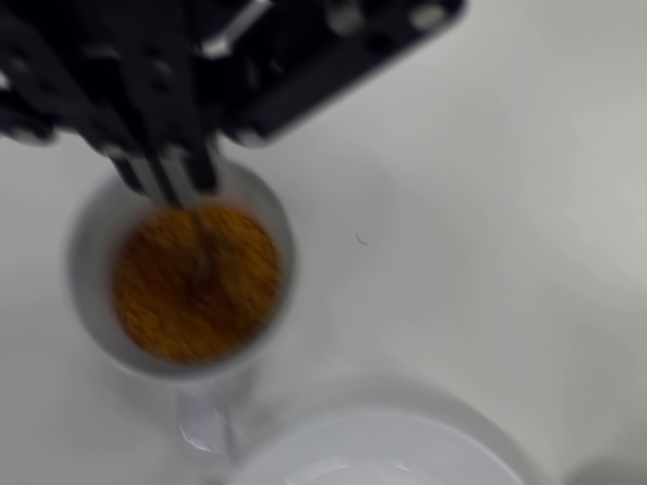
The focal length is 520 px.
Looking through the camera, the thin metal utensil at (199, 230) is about 231 mm away.
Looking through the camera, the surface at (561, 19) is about 357 mm away.
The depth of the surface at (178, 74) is 87 mm.
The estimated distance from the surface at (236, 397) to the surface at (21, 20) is 230 mm.
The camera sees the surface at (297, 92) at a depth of 103 mm.
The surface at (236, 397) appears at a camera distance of 272 mm.
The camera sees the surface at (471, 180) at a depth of 319 mm.
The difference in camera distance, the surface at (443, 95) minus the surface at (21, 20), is 260 mm.
